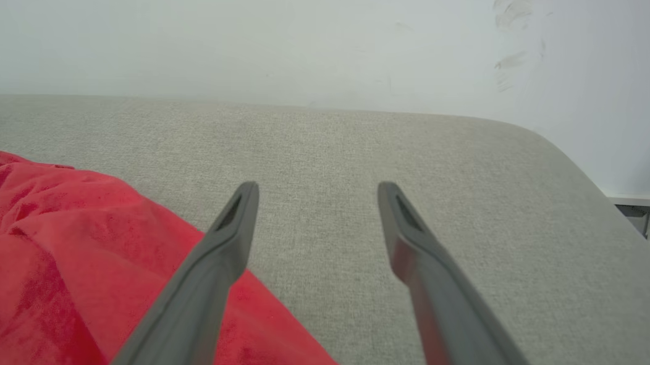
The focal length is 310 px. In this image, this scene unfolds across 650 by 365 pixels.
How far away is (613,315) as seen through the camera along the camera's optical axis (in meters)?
0.202

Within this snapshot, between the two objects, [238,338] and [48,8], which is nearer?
[238,338]

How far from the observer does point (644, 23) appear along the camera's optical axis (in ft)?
1.587

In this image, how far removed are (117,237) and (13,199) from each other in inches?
3.73

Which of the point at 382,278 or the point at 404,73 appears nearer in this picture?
the point at 382,278

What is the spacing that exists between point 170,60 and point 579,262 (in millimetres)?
642

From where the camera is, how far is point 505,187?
0.965 feet

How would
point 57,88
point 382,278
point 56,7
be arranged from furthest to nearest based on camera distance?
1. point 57,88
2. point 56,7
3. point 382,278

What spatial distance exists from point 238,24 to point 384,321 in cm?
50.8

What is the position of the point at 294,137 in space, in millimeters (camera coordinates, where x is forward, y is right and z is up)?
(329, -34, 50)

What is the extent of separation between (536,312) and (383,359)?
10.7cm

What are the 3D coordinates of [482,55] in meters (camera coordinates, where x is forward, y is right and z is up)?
(0.527, 0.276, 0.223)

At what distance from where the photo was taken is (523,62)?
533 mm

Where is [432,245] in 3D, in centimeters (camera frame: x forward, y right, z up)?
(8.1, 2.8, -1.7)

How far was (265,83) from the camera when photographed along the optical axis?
56.8cm

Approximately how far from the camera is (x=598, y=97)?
22.55 inches

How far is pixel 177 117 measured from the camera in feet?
1.157

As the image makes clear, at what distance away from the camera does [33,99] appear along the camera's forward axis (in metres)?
0.386

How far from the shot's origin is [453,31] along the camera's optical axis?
0.503m

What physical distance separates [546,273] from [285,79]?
1.606 feet

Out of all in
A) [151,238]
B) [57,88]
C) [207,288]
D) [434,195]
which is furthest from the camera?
[57,88]

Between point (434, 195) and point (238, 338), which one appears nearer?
point (238, 338)

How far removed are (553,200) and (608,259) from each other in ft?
0.218
